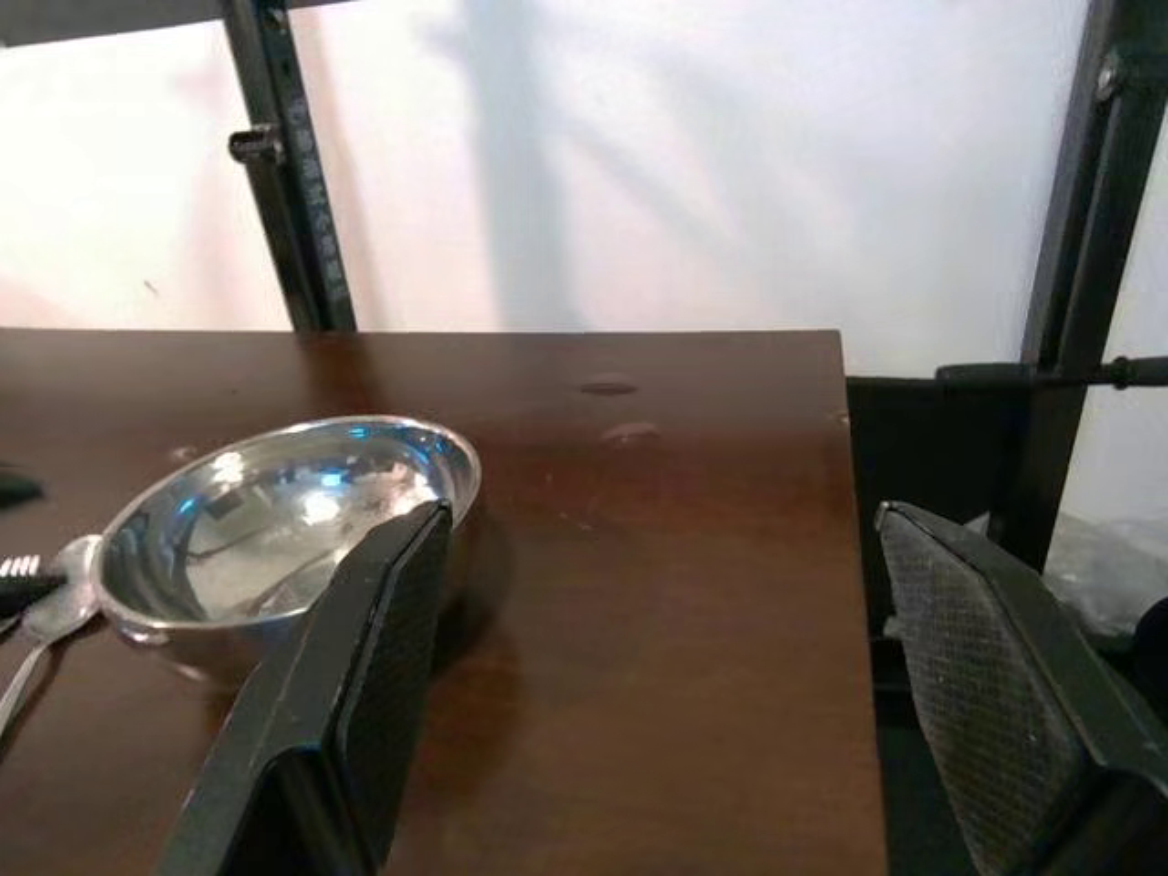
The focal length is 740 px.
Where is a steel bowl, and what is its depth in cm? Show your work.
Pixel: (208, 566)
Edge pixels: (123, 634), (432, 424)
Span in the image = √((432 − 123)² + (634 − 424)²) = 374 px
Physical span ≈ 15.0 cm
Distance = focal length × physical span ÷ span in the image = 740 × 15.0 ÷ 374 = 29.7 cm
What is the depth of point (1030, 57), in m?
0.675
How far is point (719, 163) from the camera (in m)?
0.780
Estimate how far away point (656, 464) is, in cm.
42.2
